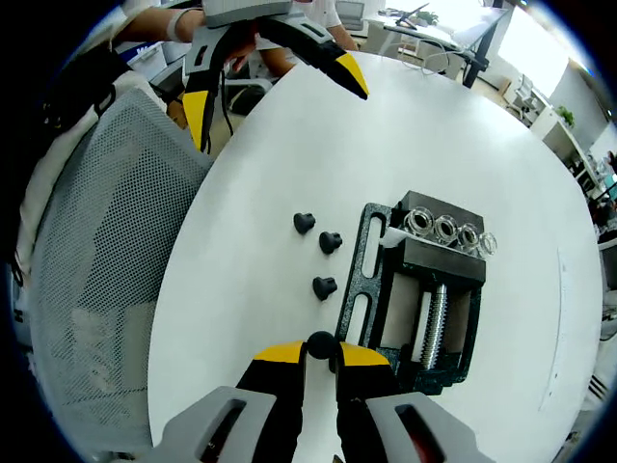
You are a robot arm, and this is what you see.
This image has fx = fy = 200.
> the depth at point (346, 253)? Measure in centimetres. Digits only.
17.4
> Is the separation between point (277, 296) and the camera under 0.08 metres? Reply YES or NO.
NO
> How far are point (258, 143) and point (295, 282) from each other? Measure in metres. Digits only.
0.171
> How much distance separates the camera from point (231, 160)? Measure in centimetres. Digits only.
21.1
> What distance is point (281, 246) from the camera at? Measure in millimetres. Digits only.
177
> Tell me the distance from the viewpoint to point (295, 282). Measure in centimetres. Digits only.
16.7
